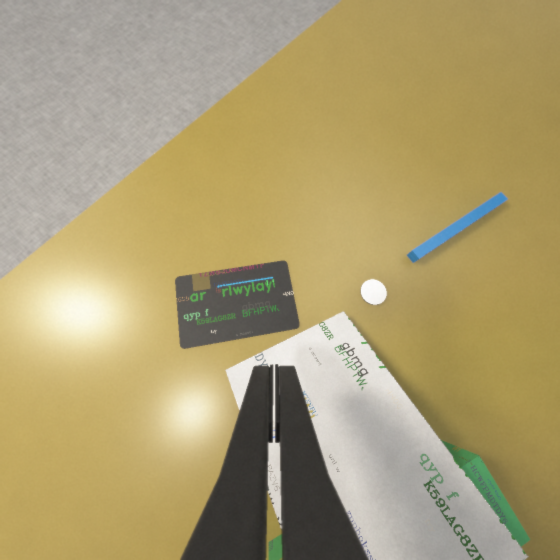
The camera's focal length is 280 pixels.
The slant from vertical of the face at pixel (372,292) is 90 degrees.
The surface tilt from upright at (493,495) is 90 degrees.
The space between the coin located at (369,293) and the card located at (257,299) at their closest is 5.0 centimetres.
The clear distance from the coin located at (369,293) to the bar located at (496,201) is 3.3 centimetres.
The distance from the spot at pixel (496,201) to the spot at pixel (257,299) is 21.5 centimetres.
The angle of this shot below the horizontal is 72 degrees.
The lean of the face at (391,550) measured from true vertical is 67 degrees.
